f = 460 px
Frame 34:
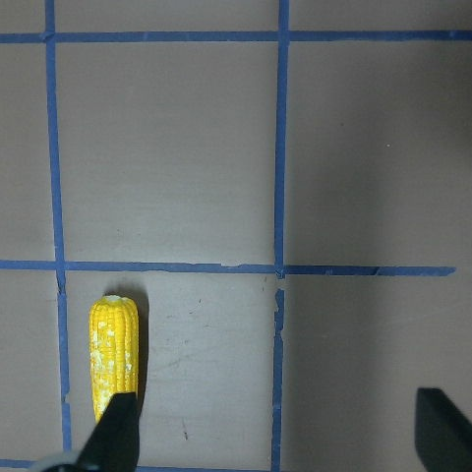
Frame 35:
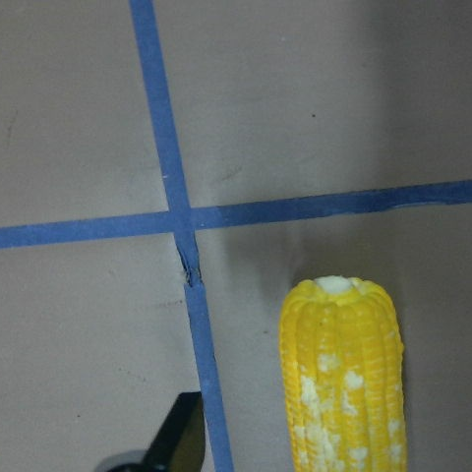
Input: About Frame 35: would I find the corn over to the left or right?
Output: right
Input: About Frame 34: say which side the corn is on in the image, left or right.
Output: left
